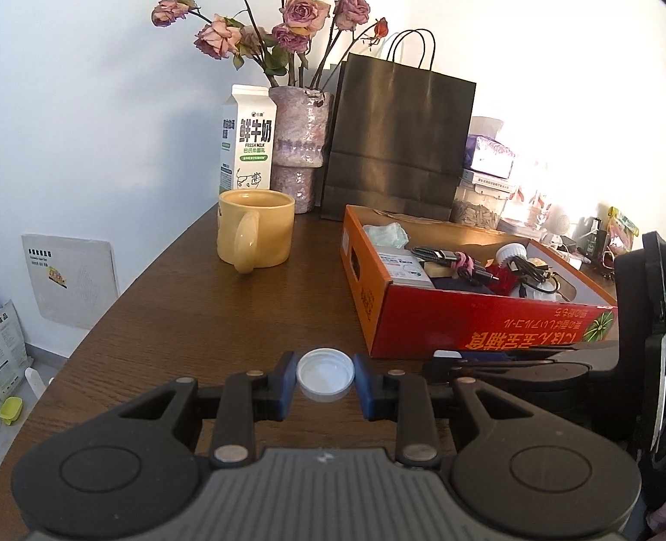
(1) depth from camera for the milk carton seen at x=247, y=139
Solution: About 48.1 centimeters.
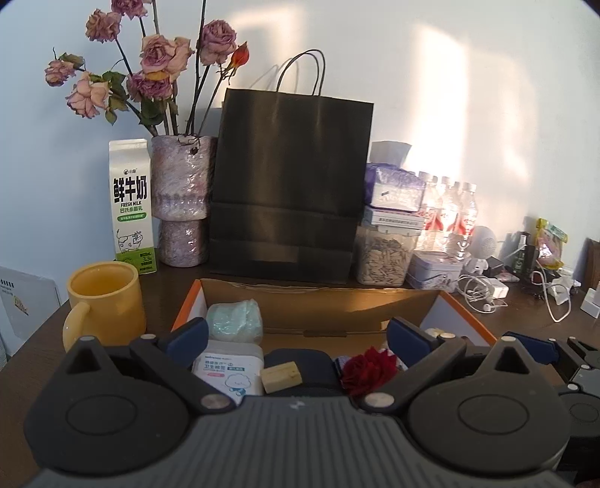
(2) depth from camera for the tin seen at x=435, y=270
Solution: About 49.1 centimeters.
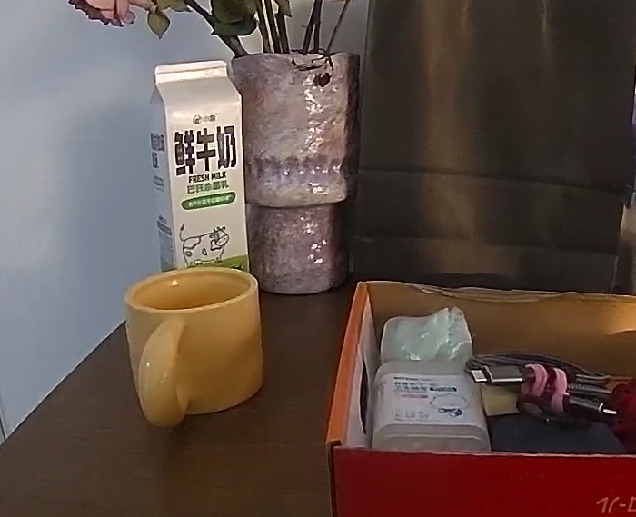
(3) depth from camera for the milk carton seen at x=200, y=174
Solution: About 60.4 centimeters.
